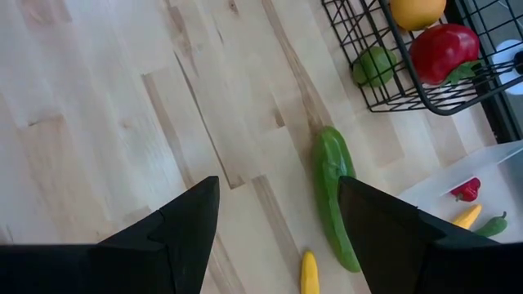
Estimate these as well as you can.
Operator: To push the red fruit seen at 445,47 off the farther of the photo's left and right edges, which side of it do I poke, right or left? Return JSON.
Robot: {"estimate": "right"}
Operator: With y growing downward, would a filter keeping objects whose y is greater than the y of the red fruit seen at 445,47 keep the green cucumber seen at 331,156? Return JSON.
Robot: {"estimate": "yes"}
Operator: If the robot exchanged the positions of the green cucumber and the red fruit seen at 445,47, would the red fruit seen at 445,47 appear on the right or left of the green cucumber? Return JSON.
Robot: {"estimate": "left"}
Operator: A graduated filter darkens the photo progressively toward its bottom edge. Which of the green cucumber or the red fruit seen at 445,47 gets darkened more? Return JSON.
Robot: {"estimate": "the green cucumber"}
